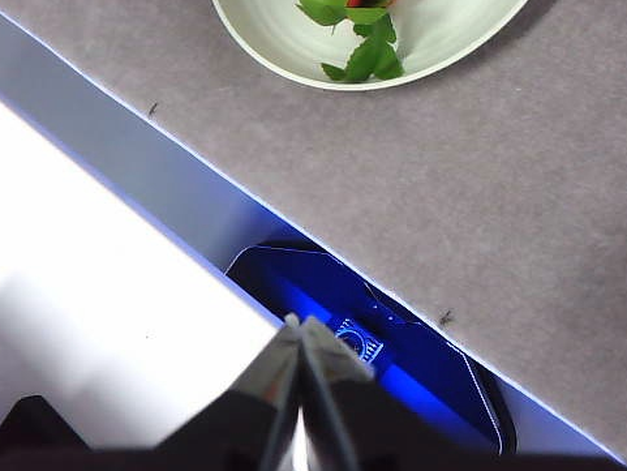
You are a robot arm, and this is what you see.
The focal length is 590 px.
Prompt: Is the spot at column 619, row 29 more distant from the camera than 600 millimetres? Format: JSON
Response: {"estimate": false}

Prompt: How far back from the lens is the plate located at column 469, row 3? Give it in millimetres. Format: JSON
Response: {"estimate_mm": 313}

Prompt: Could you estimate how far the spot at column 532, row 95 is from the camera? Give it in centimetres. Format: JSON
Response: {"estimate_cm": 30}

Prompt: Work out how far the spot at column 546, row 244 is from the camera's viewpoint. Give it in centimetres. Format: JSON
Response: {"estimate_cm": 29}

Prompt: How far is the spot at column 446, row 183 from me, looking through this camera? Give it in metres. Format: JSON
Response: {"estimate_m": 0.31}

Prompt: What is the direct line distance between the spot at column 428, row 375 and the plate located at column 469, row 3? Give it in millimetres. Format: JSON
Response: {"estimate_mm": 726}

